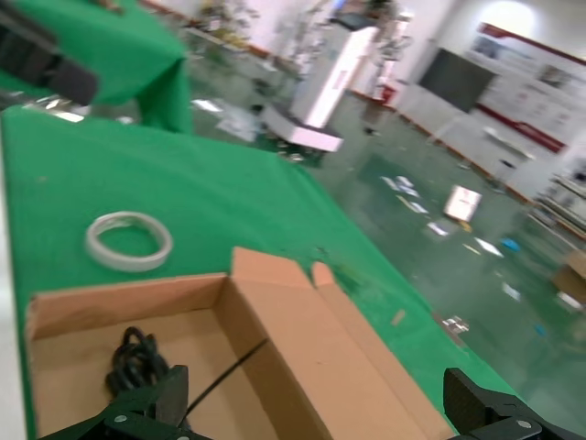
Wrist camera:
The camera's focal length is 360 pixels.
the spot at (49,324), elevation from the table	0.8 inches
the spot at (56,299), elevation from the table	1.9 inches
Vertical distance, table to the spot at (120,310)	0.8 inches
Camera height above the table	12.0 inches
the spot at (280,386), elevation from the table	1.2 inches
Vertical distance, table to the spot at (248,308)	1.8 inches
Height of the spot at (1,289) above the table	0.0 inches
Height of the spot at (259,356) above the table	1.1 inches
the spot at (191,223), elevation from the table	0.0 inches
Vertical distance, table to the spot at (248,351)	0.7 inches
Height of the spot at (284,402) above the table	1.0 inches
